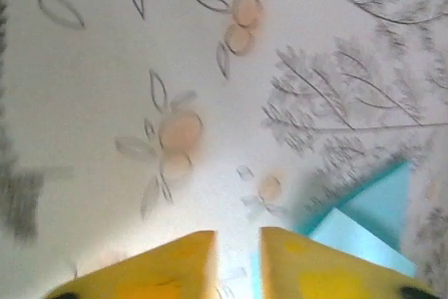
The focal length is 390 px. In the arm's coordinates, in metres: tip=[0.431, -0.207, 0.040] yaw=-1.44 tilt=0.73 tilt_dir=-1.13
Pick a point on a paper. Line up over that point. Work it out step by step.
Paper: pixel (374, 210)
Spot straight below the gripper: (189, 213)
Error right in the image ≈ 0.096 m
Error up in the image ≈ -0.033 m
Image right, in the arm's axes = (cos(yaw), sin(yaw)) = (cos(-1.44), sin(-1.44)) = (0.130, -0.991)
Image up, in the arm's axes = (-sin(yaw), cos(yaw)) = (0.991, 0.130)
Move = error right · image right + error up · image up = 0.096 · (0.130, -0.991) + (-0.033) · (0.991, 0.130) = (-0.020, -0.099) m
Goal = tip + move = (0.431, -0.207) + (-0.020, -0.099) = (0.411, -0.306) m
Distance to move = √((-0.020)² + (-0.099)²) = 0.101 m
Lined up before moving (within 0.02 m)? 0.101 ≥ 0.02, so no
